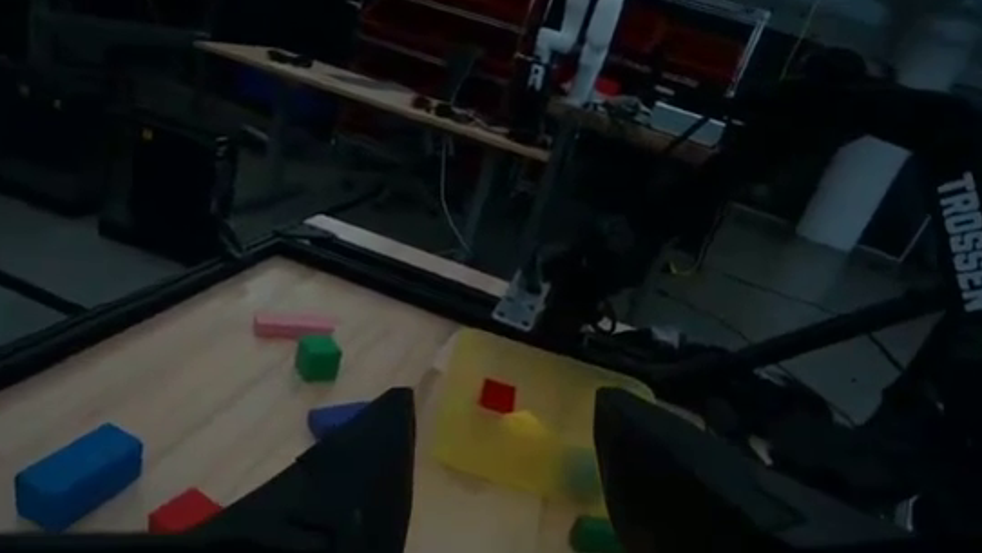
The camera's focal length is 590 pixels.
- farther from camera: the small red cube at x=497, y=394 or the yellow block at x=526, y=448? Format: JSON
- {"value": "small red cube"}
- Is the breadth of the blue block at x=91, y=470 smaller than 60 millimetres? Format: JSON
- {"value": true}
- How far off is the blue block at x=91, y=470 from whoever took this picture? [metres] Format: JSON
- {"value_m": 0.341}
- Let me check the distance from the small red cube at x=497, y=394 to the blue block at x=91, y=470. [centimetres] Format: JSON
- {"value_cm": 31.6}
